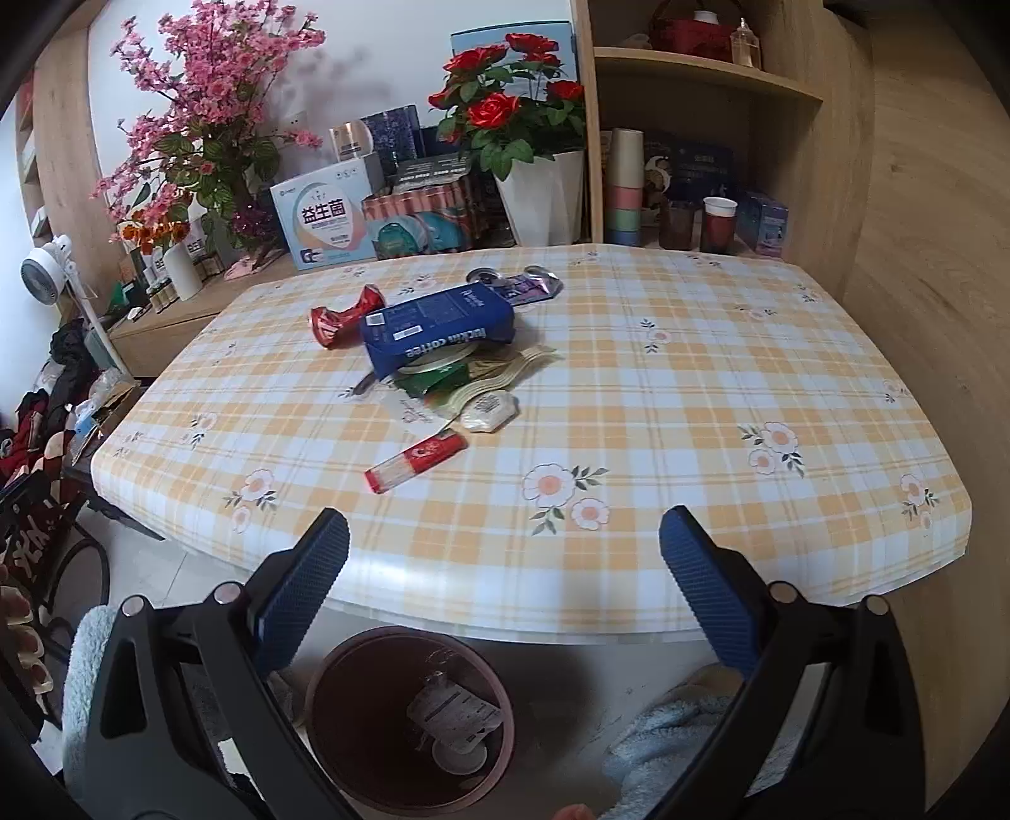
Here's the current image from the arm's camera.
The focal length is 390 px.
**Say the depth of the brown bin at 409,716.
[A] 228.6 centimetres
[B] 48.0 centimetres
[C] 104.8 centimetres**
[B]

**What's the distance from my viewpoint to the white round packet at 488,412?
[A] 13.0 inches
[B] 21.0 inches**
[A]

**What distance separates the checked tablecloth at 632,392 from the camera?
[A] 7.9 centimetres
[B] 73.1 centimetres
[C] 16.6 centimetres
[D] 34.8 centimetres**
[D]

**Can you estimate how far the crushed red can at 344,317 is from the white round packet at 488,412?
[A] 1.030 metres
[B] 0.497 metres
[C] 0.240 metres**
[C]

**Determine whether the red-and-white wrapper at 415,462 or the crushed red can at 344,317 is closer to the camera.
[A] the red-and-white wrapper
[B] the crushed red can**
[A]

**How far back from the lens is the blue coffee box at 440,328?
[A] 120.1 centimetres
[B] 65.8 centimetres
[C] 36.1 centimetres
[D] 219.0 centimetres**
[C]

